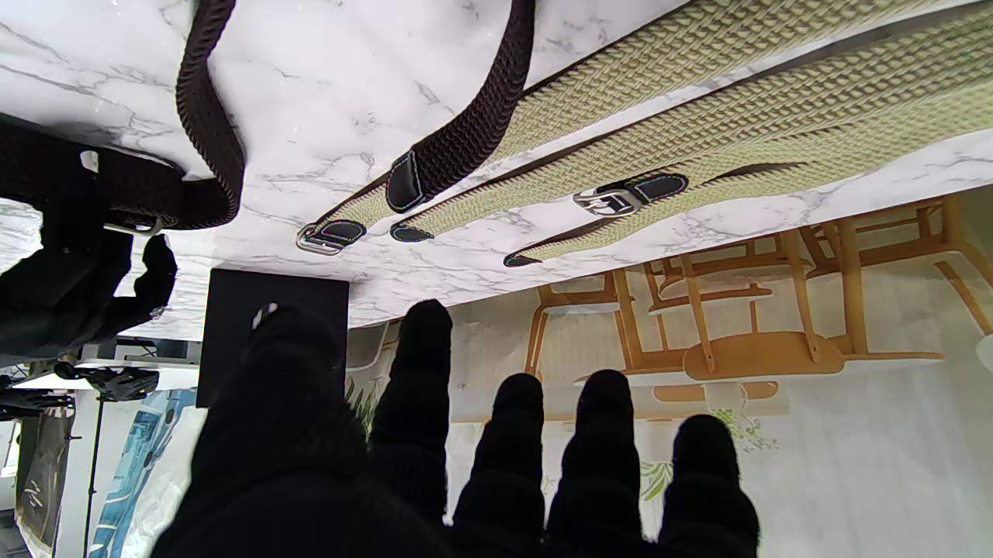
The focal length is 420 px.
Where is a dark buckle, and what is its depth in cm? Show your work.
Position in the image: (611, 204)
Opposite edges: (581, 207), (639, 199)
Apparent size = sqrt((639 - 581)^2 + (207 - 199)^2) = 59 px
Physical size: about 4.5 cm
Depth = focal length * physical size / apparent size = 420 * 4.5 / 59 = 32.0 cm
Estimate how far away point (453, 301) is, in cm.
63.1
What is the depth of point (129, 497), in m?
2.494
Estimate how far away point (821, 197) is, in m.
0.335
